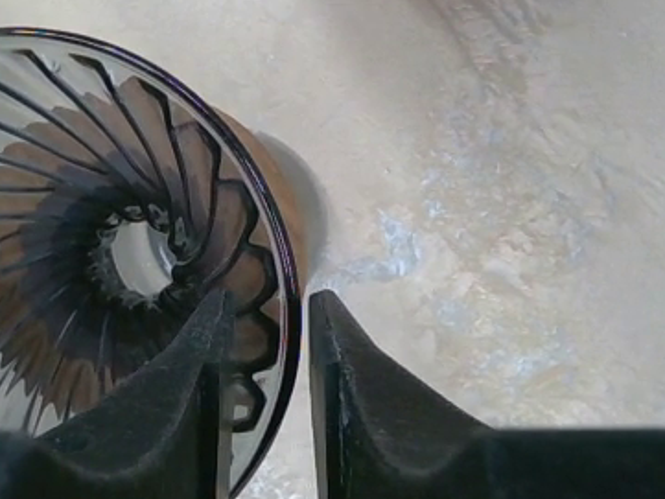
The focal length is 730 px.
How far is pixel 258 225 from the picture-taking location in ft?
0.572

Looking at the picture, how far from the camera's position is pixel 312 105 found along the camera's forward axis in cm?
33.3

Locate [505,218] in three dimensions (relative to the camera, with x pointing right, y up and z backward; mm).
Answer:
(78, 14, -333)

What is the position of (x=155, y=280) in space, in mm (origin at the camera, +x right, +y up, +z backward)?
(-52, -9, -210)

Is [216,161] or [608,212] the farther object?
[608,212]

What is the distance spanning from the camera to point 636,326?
335mm

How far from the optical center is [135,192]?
0.640 ft

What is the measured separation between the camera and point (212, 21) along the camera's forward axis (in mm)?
331

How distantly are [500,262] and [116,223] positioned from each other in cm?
19.2

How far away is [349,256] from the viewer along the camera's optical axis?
0.340 m

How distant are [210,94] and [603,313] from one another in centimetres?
20.6

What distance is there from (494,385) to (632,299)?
0.073 metres

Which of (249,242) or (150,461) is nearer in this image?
(150,461)

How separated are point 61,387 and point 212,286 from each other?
0.174 feet

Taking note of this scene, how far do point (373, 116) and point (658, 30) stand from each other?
12.8 cm

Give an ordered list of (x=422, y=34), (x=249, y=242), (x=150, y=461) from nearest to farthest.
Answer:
(x=150, y=461) < (x=249, y=242) < (x=422, y=34)

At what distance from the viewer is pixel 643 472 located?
0.035m

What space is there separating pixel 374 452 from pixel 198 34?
0.297 meters

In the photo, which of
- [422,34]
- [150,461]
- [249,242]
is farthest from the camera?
[422,34]

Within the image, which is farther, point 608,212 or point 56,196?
point 608,212

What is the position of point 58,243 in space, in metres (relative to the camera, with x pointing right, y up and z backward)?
(-0.078, 0.002, -0.200)

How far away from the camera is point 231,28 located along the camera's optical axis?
1.086ft

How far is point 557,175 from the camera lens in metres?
0.329
